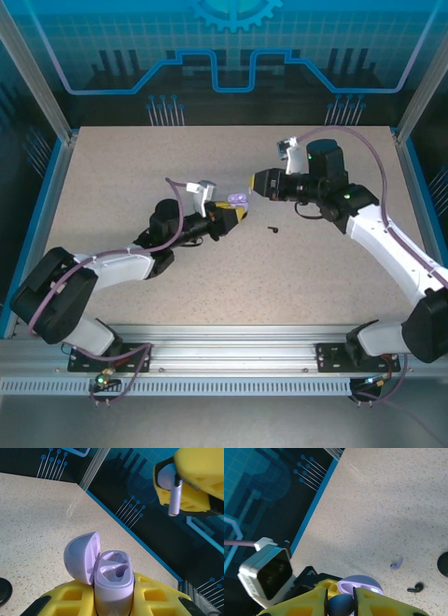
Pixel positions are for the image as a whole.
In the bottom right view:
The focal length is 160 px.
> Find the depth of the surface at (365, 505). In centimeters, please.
Roughly 51.1 cm.
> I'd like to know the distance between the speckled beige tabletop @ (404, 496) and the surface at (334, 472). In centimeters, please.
Roughly 41.3 cm.
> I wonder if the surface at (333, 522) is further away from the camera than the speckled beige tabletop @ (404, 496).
Yes.
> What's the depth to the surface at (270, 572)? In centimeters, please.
Roughly 15.5 cm.
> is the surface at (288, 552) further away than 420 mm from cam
No.
